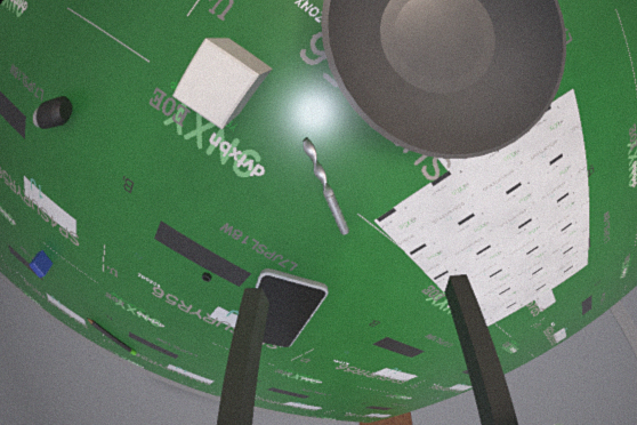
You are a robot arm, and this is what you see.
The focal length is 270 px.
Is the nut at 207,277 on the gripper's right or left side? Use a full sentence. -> Aligning the TCP with the nut at 207,277 requires a shift to the left.
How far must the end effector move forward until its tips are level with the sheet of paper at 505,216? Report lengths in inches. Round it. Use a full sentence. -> Measured along the approach axis, the fingertips are short of the sheet of paper at 505,216 by 5 inches.
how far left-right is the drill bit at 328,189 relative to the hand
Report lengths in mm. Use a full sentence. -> Compared with the fingertips, the drill bit at 328,189 sits off to the side by 15 millimeters left.
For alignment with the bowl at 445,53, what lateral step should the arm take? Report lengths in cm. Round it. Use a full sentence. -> The left/right displacement of the bowl at 445,53 relative to the tool tip is 6 centimeters right.
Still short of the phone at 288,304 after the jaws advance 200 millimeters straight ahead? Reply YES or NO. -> NO.
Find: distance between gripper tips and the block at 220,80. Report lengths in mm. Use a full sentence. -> The gap from the gripper tips to the block at 220,80 is around 119 millimeters.
